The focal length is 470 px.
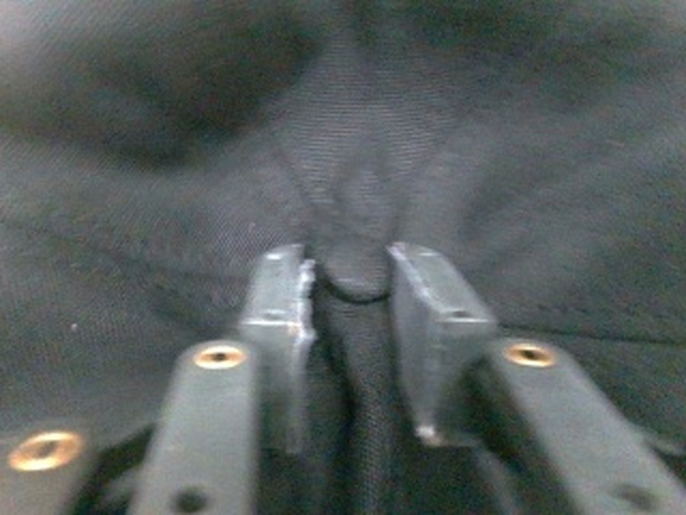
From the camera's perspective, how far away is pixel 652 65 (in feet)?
0.391

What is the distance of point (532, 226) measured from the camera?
0.109m

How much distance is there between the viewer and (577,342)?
0.100 metres

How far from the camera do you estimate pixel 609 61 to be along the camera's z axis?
0.119 m

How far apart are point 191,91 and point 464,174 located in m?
0.067

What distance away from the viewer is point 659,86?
0.118m

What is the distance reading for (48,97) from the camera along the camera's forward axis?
0.095m

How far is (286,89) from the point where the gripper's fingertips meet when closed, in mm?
51

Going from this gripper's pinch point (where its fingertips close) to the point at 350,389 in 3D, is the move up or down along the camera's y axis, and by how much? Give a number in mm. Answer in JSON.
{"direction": "down", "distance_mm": 20}

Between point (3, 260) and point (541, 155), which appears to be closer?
point (3, 260)

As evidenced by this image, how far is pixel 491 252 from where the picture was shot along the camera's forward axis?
10.8 centimetres

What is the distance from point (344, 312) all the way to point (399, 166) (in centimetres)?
3.9

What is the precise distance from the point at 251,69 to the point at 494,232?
6.9 centimetres

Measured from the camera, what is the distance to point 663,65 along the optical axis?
11.9 cm

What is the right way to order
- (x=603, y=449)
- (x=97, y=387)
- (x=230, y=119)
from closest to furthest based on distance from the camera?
(x=603, y=449) → (x=97, y=387) → (x=230, y=119)

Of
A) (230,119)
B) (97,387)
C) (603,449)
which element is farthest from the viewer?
(230,119)

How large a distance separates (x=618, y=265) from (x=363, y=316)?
0.179ft

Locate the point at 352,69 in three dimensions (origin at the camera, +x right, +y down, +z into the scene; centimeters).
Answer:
(0.2, -4.7, 11.6)

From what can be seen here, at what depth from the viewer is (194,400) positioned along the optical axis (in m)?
0.060

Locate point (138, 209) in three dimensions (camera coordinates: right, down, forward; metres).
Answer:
(-0.046, -0.011, 0.101)

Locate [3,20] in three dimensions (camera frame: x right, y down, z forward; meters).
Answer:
(-0.071, -0.050, 0.091)

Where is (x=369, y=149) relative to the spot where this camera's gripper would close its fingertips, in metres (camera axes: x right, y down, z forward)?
(0.007, -0.034, 0.002)

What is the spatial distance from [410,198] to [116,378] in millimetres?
76

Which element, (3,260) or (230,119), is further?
(230,119)

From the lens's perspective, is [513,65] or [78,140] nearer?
[78,140]

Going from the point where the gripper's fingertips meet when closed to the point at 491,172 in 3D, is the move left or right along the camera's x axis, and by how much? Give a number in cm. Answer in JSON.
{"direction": "right", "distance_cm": 3.6}

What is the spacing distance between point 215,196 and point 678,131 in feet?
0.355
